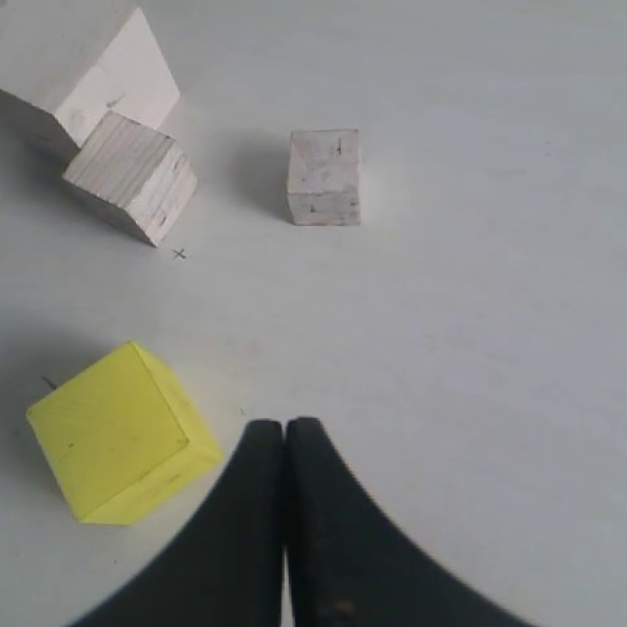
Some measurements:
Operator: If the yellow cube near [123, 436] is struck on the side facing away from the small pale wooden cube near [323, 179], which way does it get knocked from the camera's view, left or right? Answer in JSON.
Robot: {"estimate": "right"}
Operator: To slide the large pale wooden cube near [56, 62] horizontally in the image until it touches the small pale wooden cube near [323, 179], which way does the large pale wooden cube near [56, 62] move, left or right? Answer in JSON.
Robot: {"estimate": "right"}
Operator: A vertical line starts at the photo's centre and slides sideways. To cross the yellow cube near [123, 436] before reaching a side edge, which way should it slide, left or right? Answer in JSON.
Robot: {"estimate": "left"}
